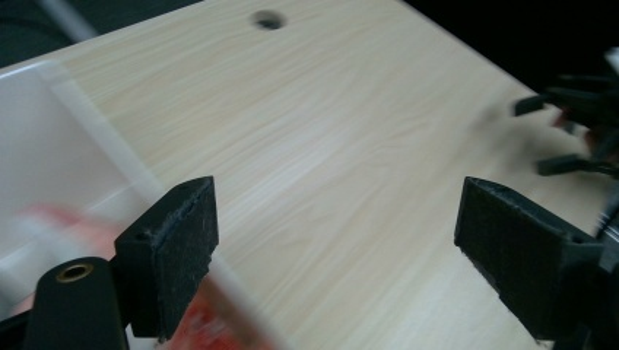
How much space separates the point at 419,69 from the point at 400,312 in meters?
0.361

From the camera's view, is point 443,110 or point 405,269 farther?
point 443,110

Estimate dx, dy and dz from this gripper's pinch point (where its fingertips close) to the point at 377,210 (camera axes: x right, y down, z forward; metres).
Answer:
(0.064, 0.031, 0.231)

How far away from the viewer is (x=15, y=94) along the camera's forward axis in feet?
0.752

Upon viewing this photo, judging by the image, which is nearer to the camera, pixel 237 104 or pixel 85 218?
pixel 85 218

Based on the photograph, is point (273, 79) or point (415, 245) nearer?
point (415, 245)

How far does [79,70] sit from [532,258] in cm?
44.9

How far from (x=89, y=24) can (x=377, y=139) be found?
4.727ft

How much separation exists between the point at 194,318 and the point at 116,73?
0.961 feet

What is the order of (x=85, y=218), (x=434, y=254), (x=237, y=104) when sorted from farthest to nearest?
(x=237, y=104)
(x=434, y=254)
(x=85, y=218)

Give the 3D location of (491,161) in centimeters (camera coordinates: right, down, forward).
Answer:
(24.0, -1.9, 41.7)

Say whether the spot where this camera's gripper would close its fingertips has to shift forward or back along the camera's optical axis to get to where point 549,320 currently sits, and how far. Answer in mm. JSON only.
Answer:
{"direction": "back", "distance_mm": 47}

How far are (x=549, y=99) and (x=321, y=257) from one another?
0.342 m

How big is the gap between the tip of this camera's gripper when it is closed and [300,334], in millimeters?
201

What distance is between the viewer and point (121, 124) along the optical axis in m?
0.335

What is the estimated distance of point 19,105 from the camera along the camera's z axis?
23.4 centimetres

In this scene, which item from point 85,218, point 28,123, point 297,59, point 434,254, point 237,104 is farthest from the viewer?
point 297,59

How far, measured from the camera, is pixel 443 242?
13.36 inches

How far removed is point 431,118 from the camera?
1.434 feet

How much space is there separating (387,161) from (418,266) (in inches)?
5.00

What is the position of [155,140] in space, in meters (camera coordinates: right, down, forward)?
(-0.163, -0.037, 0.334)

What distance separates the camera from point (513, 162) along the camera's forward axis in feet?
1.391

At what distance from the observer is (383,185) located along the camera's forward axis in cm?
36.3

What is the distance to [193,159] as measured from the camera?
0.332 m

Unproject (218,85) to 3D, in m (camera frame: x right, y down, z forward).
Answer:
(-0.113, -0.111, 0.391)

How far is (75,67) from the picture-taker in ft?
1.182

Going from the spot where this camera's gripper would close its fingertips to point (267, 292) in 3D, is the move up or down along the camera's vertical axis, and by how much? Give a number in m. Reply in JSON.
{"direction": "down", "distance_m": 0.096}
